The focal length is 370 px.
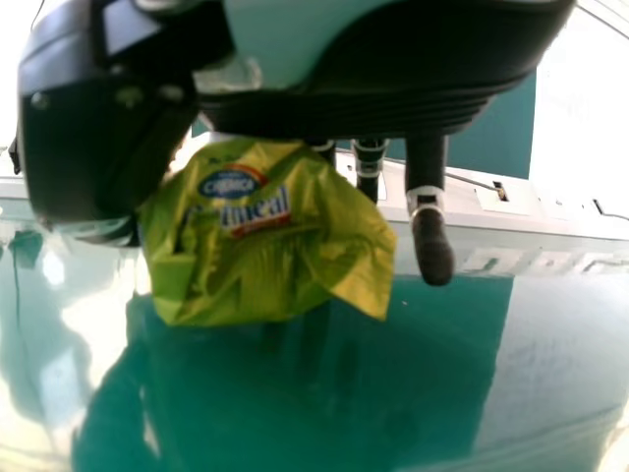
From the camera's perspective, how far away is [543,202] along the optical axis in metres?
0.643

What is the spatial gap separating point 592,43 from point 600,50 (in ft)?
0.109

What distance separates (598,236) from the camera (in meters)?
0.648

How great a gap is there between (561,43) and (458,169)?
17.31 inches

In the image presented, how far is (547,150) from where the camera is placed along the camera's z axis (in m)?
0.718

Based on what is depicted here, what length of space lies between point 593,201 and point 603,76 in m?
0.340

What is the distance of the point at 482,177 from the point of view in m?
0.622

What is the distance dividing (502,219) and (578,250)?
137mm

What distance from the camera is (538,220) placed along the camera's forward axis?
0.608m

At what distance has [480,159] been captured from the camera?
2.195ft

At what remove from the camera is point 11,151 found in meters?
0.368

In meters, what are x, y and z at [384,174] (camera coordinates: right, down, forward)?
(0.076, -0.095, 0.561)

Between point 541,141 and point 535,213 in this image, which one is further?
point 541,141

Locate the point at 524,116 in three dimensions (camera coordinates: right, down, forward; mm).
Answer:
(387, -246, 682)

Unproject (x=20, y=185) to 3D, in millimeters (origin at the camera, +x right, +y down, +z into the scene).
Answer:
(-441, -71, 402)

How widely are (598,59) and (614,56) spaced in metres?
0.082

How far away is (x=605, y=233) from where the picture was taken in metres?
0.660

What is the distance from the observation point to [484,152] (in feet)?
2.200

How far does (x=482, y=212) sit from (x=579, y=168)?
399 millimetres
